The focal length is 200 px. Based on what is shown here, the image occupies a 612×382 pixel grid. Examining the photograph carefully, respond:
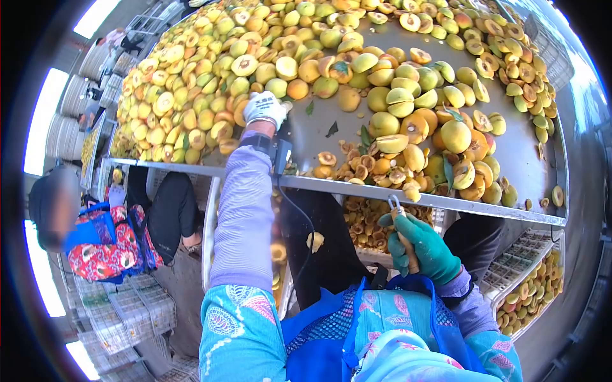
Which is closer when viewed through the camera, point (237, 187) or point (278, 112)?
point (237, 187)

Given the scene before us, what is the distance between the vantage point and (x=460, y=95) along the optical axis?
1.018 feet

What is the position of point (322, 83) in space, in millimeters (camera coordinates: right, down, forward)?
(2, -255, 406)

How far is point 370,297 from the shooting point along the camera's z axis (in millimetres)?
274

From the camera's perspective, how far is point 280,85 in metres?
0.417

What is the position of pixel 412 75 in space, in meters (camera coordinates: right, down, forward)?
(0.192, -0.247, 0.324)

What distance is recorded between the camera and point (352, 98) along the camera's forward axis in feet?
1.286

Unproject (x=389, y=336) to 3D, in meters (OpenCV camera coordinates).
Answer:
(0.068, 0.145, 0.148)

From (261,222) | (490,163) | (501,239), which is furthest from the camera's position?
(501,239)

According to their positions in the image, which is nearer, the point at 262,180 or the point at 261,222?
the point at 261,222

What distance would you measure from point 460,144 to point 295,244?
391mm

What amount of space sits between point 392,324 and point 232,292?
211 mm

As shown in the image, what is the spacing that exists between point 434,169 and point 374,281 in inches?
10.48

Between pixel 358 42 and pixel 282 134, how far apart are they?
309 mm

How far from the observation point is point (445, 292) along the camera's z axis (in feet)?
0.813

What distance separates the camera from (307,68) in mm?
395

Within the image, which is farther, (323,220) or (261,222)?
(323,220)

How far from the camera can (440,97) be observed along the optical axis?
1.093 ft

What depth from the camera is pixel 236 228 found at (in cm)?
24.3

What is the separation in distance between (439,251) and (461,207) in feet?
0.395

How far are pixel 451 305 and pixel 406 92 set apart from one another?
1.322 feet

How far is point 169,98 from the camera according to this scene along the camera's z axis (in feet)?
1.440

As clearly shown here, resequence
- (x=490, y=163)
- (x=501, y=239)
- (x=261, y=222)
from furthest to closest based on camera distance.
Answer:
(x=501, y=239)
(x=490, y=163)
(x=261, y=222)
